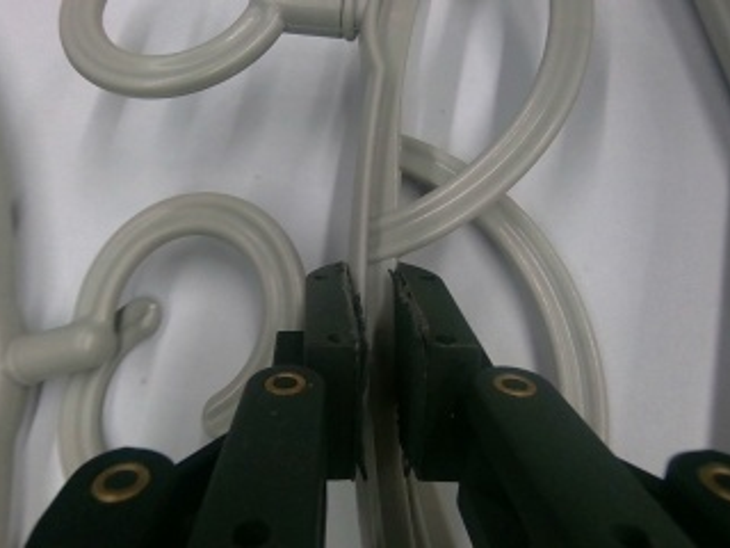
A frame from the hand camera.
Question: The spot at (539,320) is how far from the camera in mm? Tell me briefly.
Answer: Its depth is about 121 mm.

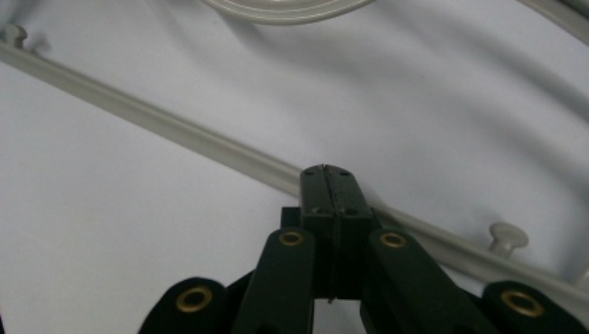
Question: The thin bottom bar at pixel (172,128) is how far from the camera in mm? Tell me briefly.
Answer: Its depth is about 132 mm.

